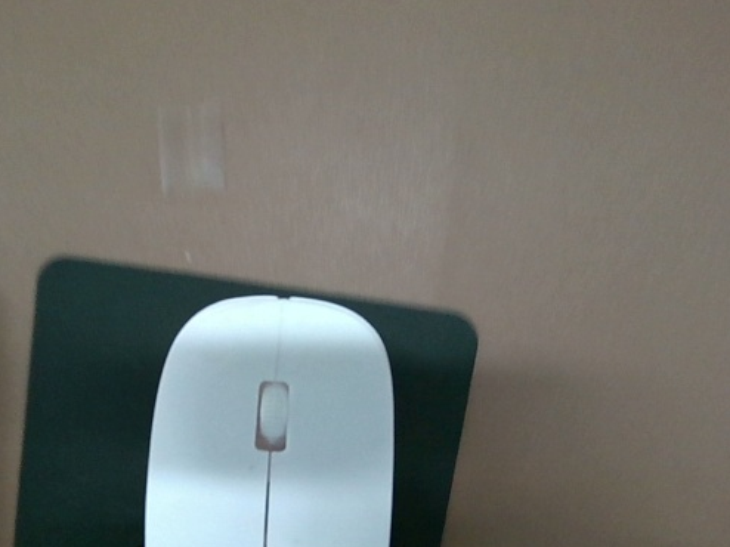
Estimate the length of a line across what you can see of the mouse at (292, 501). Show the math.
True size ≈ 5.9 cm
Edges: (145, 501), (392, 501)
Apparent size = 392 - 145 = 247 px
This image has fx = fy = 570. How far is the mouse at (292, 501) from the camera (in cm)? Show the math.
Distance = focal length * true size / apparent size = 570 * 5.9 / 247 = 13.6 cm
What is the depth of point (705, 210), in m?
0.198
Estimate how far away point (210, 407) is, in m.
0.137
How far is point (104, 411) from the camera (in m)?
0.215
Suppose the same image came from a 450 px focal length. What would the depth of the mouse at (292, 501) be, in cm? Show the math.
Distance = focal length * true size / apparent size = 450 * 5.9 / 247 = 10.7 cm
